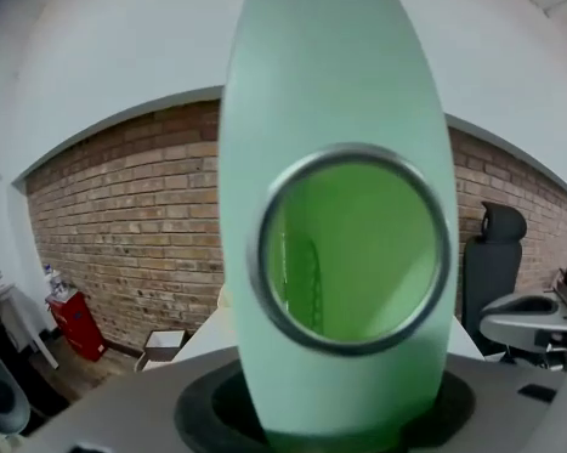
[request] Not the pixel distance, the real one: how far is the surface at (157, 191) from the surface at (187, 221)?
[reply] Roughly 8 inches
[request] Not the pixel distance, the real one: how far is the surface at (185, 224) from the surface at (185, 140)?
[reply] Roughly 13 inches
[request] Not the pixel distance, the real one: how far is the surface at (453, 130) from the surface at (176, 298)?
[reply] Roughly 58 inches
[request] nearer the camera? the surface at (176, 298) or the surface at (185, 140)
[reply] The surface at (185, 140)
